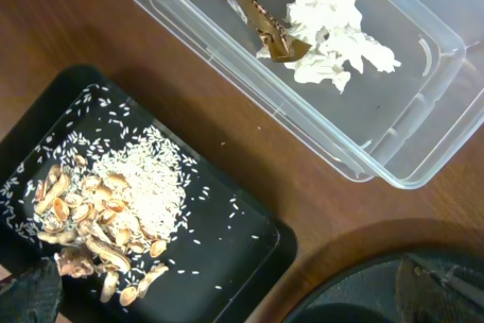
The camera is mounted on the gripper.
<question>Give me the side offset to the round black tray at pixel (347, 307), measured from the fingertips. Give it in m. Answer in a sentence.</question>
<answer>The lateral offset of the round black tray at pixel (347, 307) from the gripper fingertips is 0.118 meters right.</answer>
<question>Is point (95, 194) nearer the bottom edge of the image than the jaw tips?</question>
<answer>No.</answer>
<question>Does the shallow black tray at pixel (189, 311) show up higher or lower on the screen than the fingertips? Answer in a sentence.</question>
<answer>In the 2D image, the shallow black tray at pixel (189, 311) appears lower than the fingertips.</answer>
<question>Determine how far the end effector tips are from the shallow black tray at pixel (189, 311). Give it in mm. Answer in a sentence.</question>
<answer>The Euclidean distance from the gripper fingertips to the shallow black tray at pixel (189, 311) is 280 millimeters.</answer>
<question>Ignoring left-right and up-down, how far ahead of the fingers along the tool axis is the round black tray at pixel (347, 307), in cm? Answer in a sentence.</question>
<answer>Projected onto the approach axis, the distance from the fingertips to the round black tray at pixel (347, 307) comes to 17.3 centimeters.</answer>
